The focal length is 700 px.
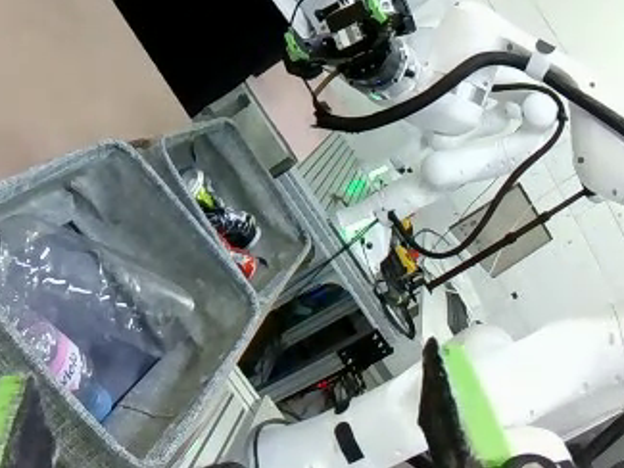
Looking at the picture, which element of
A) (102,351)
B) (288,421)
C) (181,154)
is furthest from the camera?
(288,421)

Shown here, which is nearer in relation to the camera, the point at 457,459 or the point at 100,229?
the point at 457,459

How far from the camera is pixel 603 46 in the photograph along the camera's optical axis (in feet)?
8.69

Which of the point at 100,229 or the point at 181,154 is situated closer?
the point at 100,229

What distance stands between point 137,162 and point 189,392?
227 mm

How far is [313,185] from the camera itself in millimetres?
2114

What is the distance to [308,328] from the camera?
2.65 metres

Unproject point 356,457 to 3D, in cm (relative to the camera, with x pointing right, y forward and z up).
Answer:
(6.5, 91.4, -30.2)

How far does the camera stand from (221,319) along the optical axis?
2.210ft

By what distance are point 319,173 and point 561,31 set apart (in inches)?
51.50

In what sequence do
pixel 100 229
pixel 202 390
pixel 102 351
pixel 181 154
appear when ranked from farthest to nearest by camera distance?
pixel 181 154 → pixel 100 229 → pixel 102 351 → pixel 202 390

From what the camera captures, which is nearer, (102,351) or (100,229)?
(102,351)

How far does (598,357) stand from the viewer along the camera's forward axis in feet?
2.56

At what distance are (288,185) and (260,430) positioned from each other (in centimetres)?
97.8

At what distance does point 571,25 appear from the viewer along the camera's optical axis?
267.2cm

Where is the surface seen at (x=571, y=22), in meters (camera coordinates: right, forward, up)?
(1.094, 2.665, 0.848)

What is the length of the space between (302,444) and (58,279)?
48.8 cm

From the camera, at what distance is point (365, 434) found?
90.9 centimetres

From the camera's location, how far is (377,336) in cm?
234.6

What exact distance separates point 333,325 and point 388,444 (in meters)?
1.73

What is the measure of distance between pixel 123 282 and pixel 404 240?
5.596 feet

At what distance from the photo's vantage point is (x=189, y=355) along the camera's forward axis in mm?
664

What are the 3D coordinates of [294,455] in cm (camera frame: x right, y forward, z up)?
(-1.8, 94.0, -30.9)
